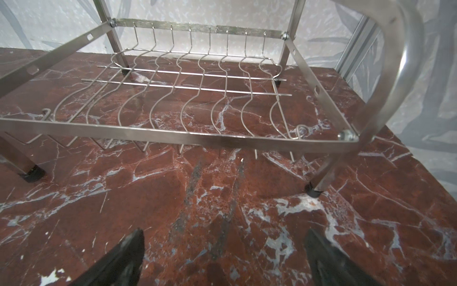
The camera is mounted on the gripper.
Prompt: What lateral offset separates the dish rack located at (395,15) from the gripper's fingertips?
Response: 10.6 cm right or so.

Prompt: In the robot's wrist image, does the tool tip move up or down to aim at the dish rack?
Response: Go up.

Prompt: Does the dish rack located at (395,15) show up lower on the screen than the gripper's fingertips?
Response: No.

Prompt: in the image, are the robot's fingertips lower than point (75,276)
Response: No.

